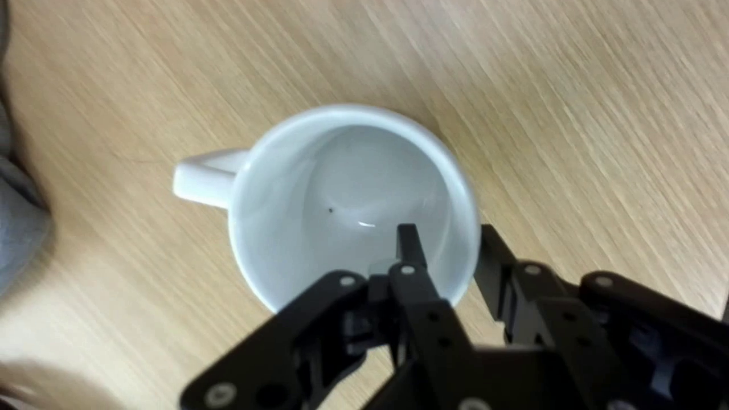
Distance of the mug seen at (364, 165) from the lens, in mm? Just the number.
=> 232
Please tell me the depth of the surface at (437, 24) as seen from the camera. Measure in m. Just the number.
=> 0.21
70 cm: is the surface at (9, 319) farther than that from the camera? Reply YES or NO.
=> NO
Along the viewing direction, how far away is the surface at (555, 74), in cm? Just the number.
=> 21
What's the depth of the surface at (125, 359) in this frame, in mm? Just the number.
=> 311
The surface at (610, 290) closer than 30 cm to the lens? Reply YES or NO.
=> YES
